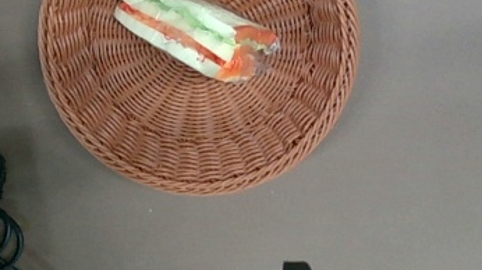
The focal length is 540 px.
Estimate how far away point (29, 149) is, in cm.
58.3
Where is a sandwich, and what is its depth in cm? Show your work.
Pixel: (192, 28)
Opposite edges: (180, 60), (207, 2)
Size in the image = sqrt((207 - 180)^2 + (60 - 2)^2) = 64 px
Real size: about 5.3 cm
Distance = focal length * real size / size in the image = 540 * 5.3 / 64 = 44.7 cm
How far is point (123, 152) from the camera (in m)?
0.530
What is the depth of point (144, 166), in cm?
52.9
